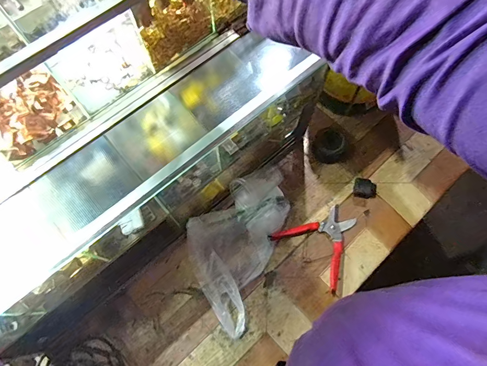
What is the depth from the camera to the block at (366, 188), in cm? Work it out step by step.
Edges: (352, 188), (376, 188)
Physical size parallel to the image plane ~ 4.7 cm
Size in pixels = 376 - 352 = 24 px
Focal length ~ 340 px
Depth = focal length * physical size / size in pixels = 340 * 4.7 / 24 = 66.6 cm
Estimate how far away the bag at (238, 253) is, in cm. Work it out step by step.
Edges: (277, 166), (219, 323)
Physical size parallel to the image plane ~ 30.3 cm
Size in pixels = sqrt((277 - 219)**2 + (323 - 166)**2) = 167 px
Depth = focal length * physical size / size in pixels = 340 * 30.3 / 167 = 61.7 cm
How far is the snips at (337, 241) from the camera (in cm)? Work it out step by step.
Edges: (269, 235), (334, 294)
Physical size parallel to the image plane ~ 16.3 cm
Size in pixels = sqrt((334 - 269)**2 + (294 - 235)**2) = 88 px
Depth = focal length * physical size / size in pixels = 340 * 16.3 / 88 = 63.0 cm
